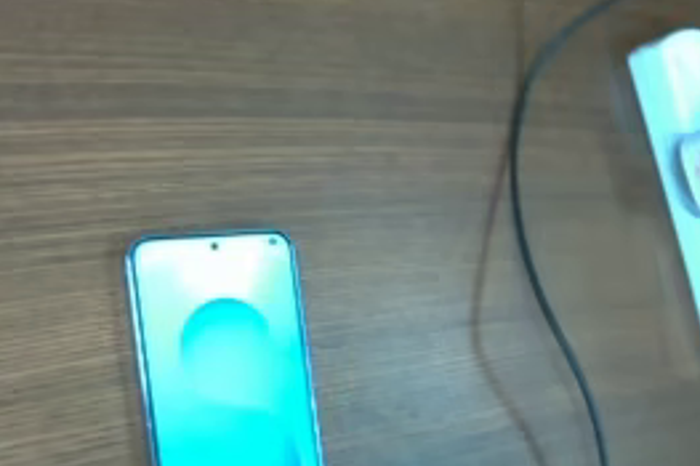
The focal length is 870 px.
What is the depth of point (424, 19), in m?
0.421
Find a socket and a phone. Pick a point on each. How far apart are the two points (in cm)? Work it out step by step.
Socket: pixel (677, 62), depth ≈ 48.5 cm
Phone: pixel (214, 283), depth ≈ 33.7 cm
Gap in the image plane ≈ 27.0 cm
Depth gap = 48.5 - 33.7 = 14.8 cm
Total distance = sqrt(gap in the image plane^2 + depth gap^2) = sqrt(27.0^2 + 14.8^2) = 30.8 cm
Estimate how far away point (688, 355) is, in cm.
50.6
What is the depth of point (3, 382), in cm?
30.0
